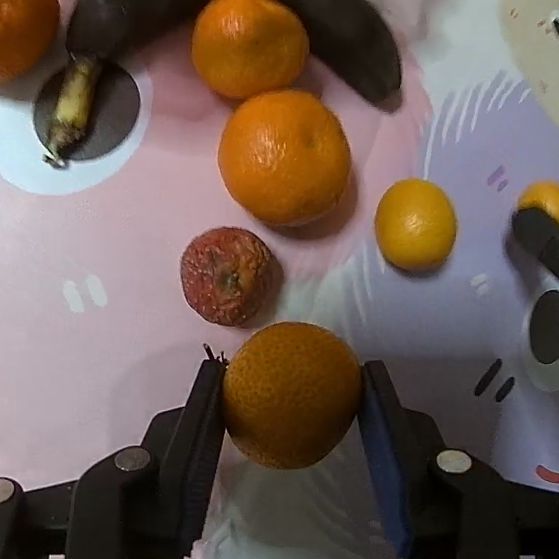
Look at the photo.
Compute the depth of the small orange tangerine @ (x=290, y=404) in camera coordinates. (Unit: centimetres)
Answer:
10.0 cm
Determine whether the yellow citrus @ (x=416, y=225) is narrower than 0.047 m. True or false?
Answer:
true
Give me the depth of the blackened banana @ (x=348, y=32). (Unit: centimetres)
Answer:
16.0 cm
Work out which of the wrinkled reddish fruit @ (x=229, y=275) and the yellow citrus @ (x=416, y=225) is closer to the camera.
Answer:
the wrinkled reddish fruit
